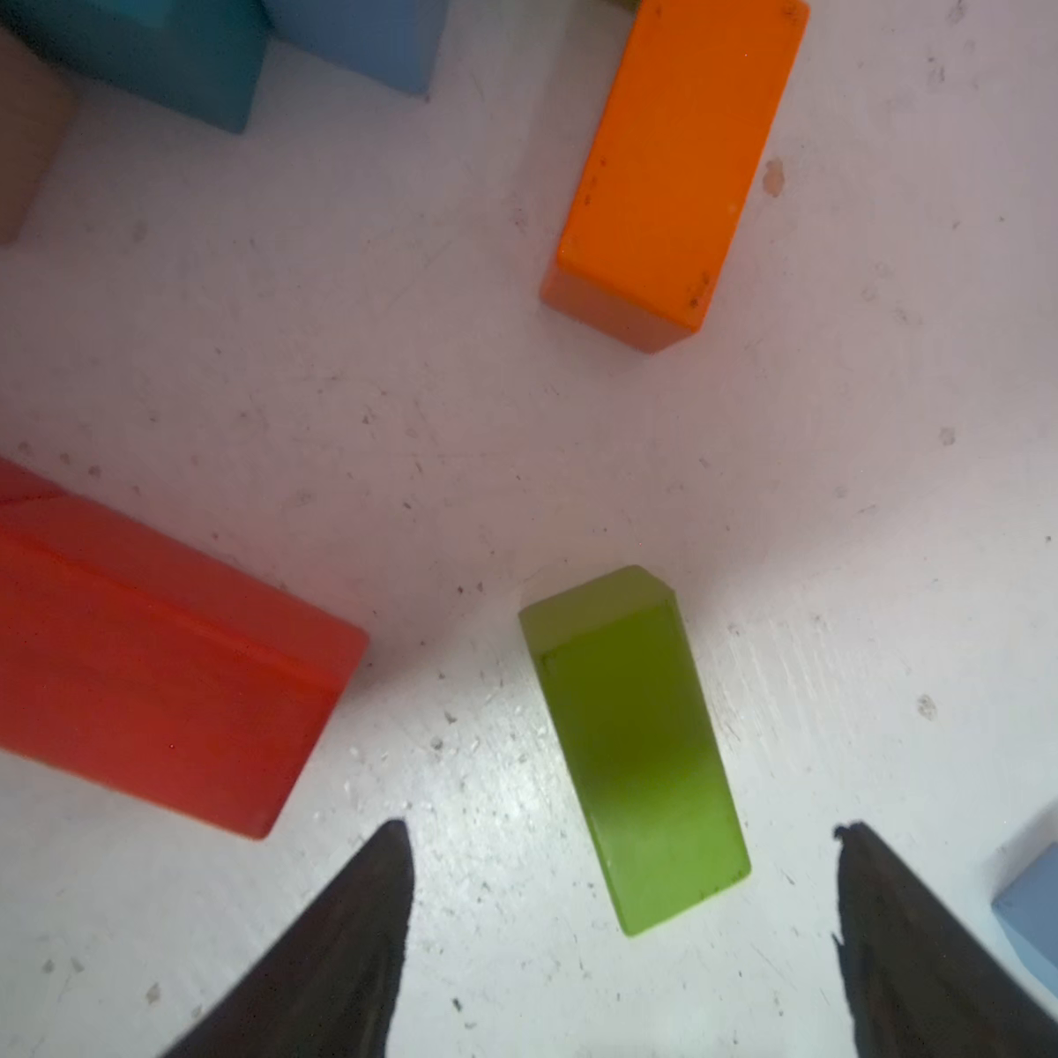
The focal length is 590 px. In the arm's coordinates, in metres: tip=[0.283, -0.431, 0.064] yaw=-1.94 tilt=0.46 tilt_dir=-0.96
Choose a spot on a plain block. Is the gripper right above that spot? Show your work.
Plain block: pixel (81, 644)
Where the gripper would land: (593, 796)
Offset right in the picture ≈ -0.079 m
Offset up in the picture ≈ 0.033 m
Picture right, in the arm's axes = (cos(yaw), sin(yaw)) = (cos(-1.94), sin(-1.94)) = (-0.361, -0.933)
Picture up, in the arm's axes = (-sin(yaw), cos(yaw)) = (0.933, -0.361)
Move = offset right × picture right + offset up × picture up = -0.079 × (-0.361, -0.933) + 0.033 × (0.933, -0.361) = (0.059, 0.062) m
New position = tip + move = (0.283, -0.431) + (0.059, 0.062) = (0.342, -0.369) m
Distance to move = √(0.059² + 0.062²) = 0.086 m
Lined up (within 0.02 m)? 0.086 ≥ 0.02, so no
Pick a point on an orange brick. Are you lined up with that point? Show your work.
Orange brick: pixel (711, 53)
Where the gripper would land: (593, 796)
Offset right in the picture ≈ 0.022 m
Offset up in the picture ≈ 0.124 m
Picture right, in the arm's axes = (cos(yaw), sin(yaw)) = (cos(-1.94), sin(-1.94)) = (-0.361, -0.933)
Picture up, in the arm's axes = (-sin(yaw), cos(yaw)) = (0.933, -0.361)
Move = offset right × picture right + offset up × picture up = 0.022 × (-0.361, -0.933) + 0.124 × (0.933, -0.361) = (0.108, -0.065) m
New position = tip + move = (0.283, -0.431) + (0.108, -0.065) = (0.391, -0.496) m
Distance to move = √(0.108² + (-0.065)²) = 0.126 m
Lined up (within 0.02 m)? 0.126 ≥ 0.02, so no
